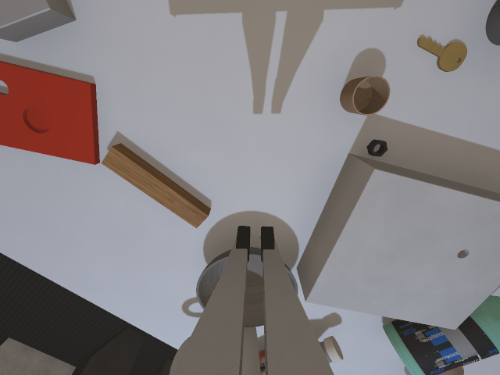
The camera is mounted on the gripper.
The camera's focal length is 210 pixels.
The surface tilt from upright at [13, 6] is 90°.
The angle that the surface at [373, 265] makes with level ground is 0°.
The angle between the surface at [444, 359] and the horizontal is 24°.
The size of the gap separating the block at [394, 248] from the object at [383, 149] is 0.5 cm.
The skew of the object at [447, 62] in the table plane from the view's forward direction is 68°.
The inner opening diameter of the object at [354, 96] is 3.0 cm.
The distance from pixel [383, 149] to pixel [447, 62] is 9.0 cm.
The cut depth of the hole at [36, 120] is 0.4 cm.
